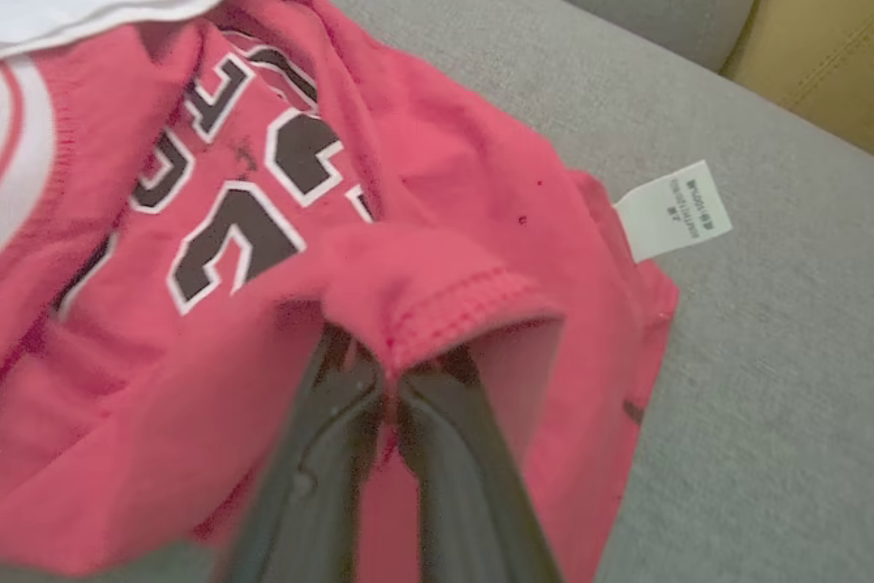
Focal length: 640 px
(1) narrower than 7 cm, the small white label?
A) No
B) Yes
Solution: B)
